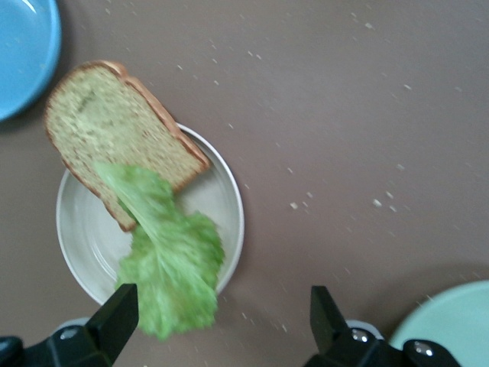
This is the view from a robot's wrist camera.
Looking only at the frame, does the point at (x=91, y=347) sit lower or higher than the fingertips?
Lower.
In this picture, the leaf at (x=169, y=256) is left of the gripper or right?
left
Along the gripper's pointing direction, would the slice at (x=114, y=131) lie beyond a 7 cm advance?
Yes.
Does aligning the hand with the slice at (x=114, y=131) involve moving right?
No.
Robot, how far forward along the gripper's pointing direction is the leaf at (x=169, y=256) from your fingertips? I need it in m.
0.075
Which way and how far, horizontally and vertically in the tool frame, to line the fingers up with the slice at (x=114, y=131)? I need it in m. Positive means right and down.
[-0.109, -0.096]
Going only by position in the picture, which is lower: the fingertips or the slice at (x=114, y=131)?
The fingertips.
